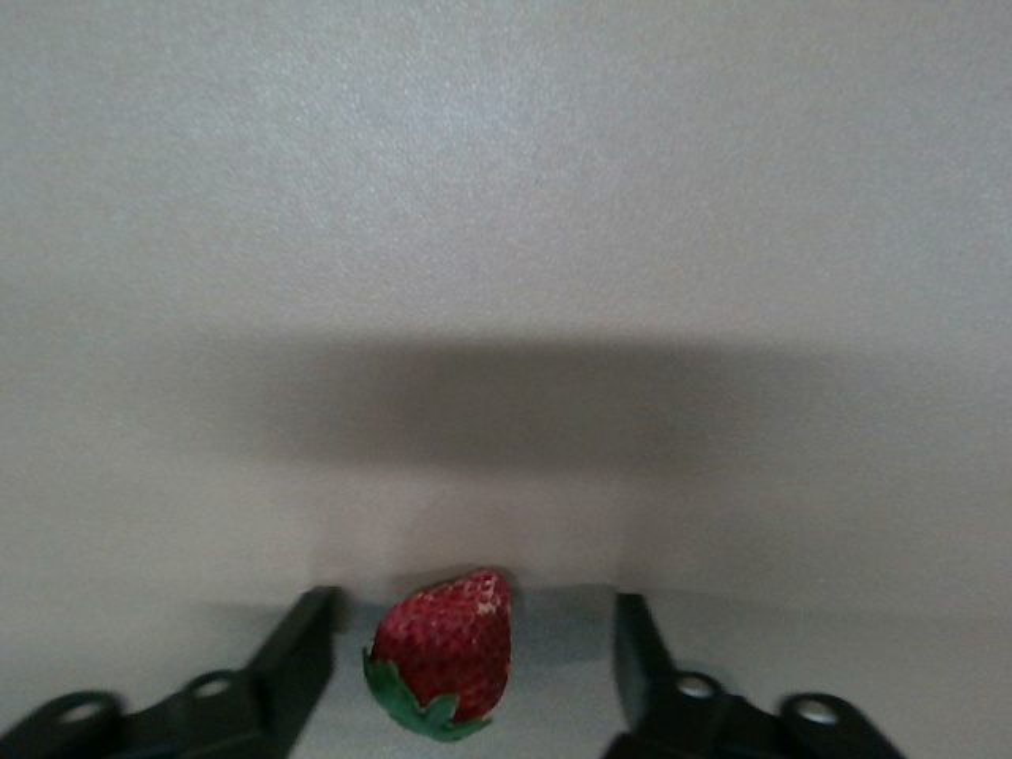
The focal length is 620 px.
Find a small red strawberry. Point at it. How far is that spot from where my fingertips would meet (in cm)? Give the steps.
Where the fingertips would meet: pixel (472, 618), depth ≈ 16.4 cm
Small red strawberry: pixel (437, 663), depth ≈ 12.7 cm
Forward = object depth - fingertip depth = 12.7 - 16.4 = -3.7 cm
Right of the fingertips ≈ -0.5 cm
Down from the fingertips ≈ -0.5 cm
Total distance = √(forward² + right² + down²) = √((-3.7)² + (-0.5)² + (-0.5)²) = 3.8 cm
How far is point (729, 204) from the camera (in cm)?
13.1
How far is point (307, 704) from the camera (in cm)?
13.9
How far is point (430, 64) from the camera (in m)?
0.124
